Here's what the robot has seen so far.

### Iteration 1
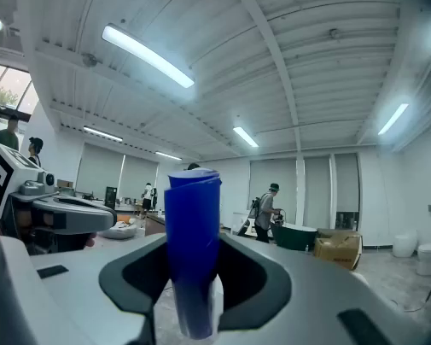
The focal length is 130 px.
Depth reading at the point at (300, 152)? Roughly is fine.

3.8m.

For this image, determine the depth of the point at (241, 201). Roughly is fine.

4.6m.


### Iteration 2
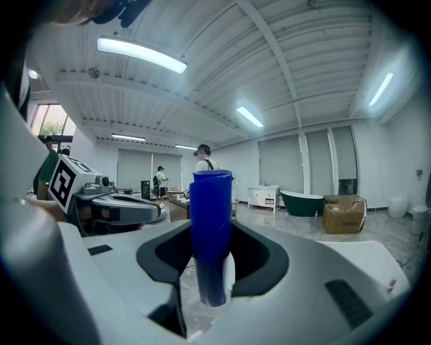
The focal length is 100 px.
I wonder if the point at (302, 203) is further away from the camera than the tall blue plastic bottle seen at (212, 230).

Yes.

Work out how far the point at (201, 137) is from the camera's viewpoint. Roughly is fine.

4.3m.

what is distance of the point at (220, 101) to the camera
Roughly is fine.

2.1m.


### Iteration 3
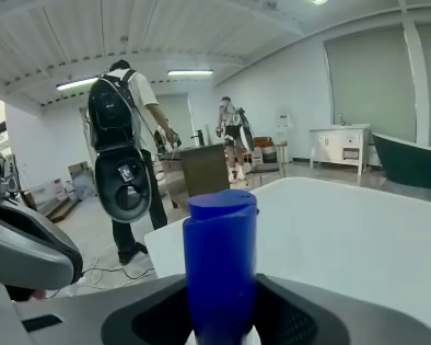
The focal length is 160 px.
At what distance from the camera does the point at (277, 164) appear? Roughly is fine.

1.8m.

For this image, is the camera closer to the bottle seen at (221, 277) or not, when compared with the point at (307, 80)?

Yes.

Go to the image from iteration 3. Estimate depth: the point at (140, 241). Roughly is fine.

1.6m.

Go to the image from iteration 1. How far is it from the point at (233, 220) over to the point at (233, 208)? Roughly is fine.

0.7m.


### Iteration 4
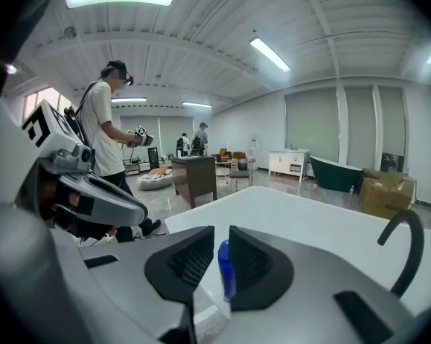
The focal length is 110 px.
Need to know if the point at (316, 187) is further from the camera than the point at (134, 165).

No.

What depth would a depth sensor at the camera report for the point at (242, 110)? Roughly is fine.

4.2m.

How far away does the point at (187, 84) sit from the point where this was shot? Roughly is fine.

3.0m.

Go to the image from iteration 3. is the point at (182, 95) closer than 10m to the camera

Yes.

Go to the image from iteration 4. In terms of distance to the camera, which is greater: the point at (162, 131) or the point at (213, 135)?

The point at (213, 135).

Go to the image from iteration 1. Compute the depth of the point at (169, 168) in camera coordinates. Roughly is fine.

6.2m.

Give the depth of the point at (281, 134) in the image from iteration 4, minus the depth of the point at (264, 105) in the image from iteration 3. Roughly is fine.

-1.1m.

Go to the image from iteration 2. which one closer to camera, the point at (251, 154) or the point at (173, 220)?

The point at (173, 220).

